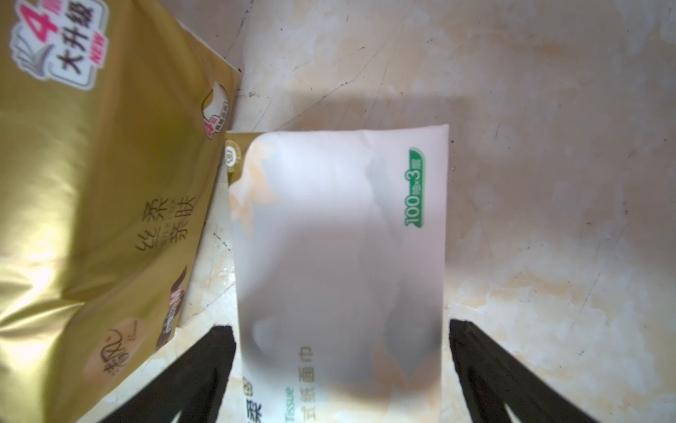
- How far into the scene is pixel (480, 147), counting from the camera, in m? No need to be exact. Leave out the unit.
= 0.14
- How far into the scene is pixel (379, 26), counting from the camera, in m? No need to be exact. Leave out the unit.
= 0.14
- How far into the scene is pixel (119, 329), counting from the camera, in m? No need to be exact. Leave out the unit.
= 0.11
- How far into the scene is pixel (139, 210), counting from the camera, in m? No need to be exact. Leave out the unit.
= 0.10
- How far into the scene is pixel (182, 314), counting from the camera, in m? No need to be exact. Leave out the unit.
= 0.16
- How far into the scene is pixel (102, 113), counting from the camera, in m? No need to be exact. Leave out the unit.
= 0.08
